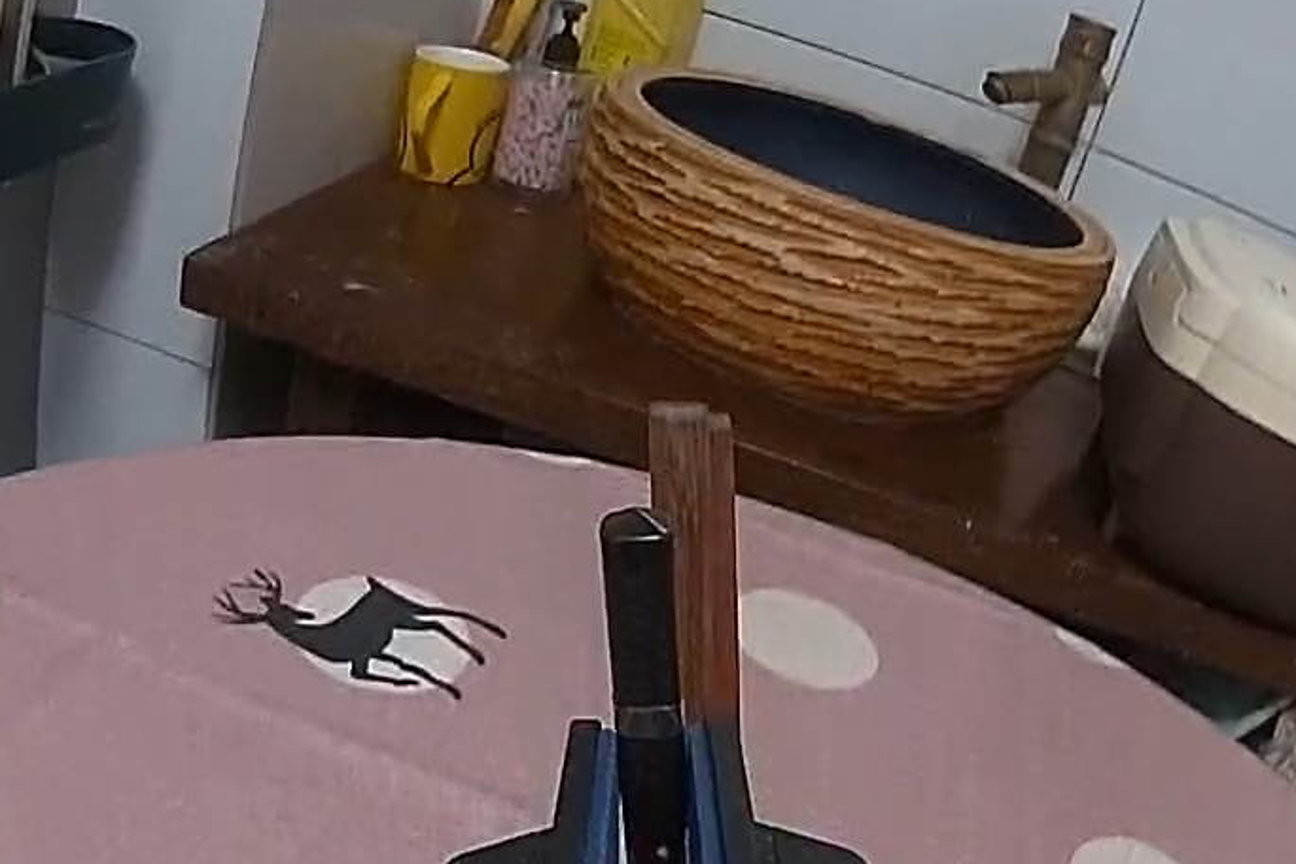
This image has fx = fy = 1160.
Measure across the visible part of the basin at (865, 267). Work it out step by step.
Real span ≈ 33.8 cm
Edge pixels: (582, 167), (1070, 343)
Span in pixels = √((1070 − 582)² + (343 − 167)²) = 519 px
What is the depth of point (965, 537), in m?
0.66
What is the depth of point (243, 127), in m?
0.73
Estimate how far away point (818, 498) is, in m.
0.67
